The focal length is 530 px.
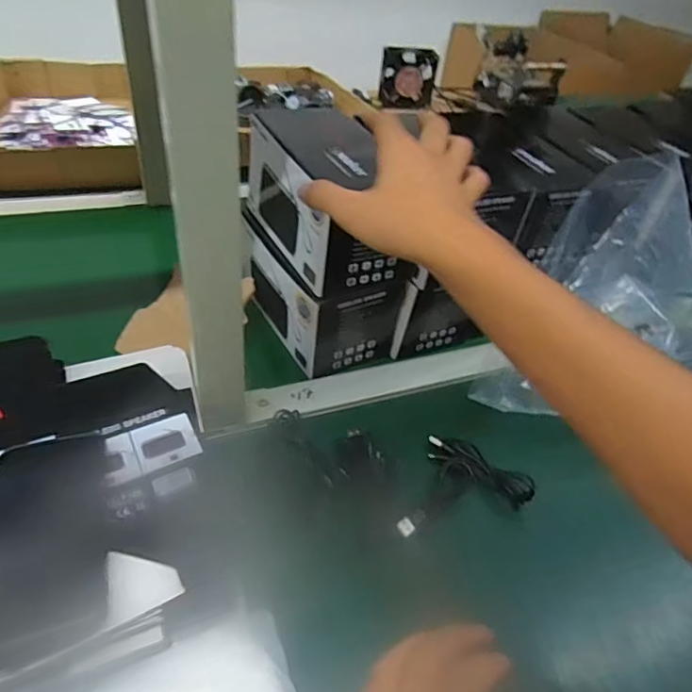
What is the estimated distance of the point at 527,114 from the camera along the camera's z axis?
1.283 meters

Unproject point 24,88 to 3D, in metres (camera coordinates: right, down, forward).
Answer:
(-0.639, -0.512, 1.049)

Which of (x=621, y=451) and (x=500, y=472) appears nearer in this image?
(x=621, y=451)

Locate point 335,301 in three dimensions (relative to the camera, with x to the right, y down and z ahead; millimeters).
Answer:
(-10, -43, 505)

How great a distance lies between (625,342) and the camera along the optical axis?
26.7 centimetres

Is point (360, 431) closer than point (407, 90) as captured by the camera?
Yes

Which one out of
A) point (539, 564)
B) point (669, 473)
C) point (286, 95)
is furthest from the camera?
point (286, 95)

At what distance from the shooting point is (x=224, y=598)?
0.359 m

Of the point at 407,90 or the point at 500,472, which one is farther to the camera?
the point at 407,90

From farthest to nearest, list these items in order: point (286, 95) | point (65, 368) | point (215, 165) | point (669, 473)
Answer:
point (286, 95) > point (65, 368) > point (215, 165) > point (669, 473)

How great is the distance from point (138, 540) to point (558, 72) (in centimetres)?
137.3

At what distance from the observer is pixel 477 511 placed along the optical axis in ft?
1.508

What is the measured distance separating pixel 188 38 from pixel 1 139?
0.782m

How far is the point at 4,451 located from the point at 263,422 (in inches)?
7.84

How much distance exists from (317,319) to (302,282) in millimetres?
39

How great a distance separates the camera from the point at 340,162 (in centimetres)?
48.1

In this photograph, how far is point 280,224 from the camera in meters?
0.544

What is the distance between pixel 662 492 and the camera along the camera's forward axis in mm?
260

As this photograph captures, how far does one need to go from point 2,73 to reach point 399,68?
825 millimetres

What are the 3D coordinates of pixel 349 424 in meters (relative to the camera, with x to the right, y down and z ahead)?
(0.003, 0.074, 0.496)

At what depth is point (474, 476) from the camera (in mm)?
472

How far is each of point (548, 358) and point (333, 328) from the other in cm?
27.1

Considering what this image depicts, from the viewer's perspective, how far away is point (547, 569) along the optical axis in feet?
1.429
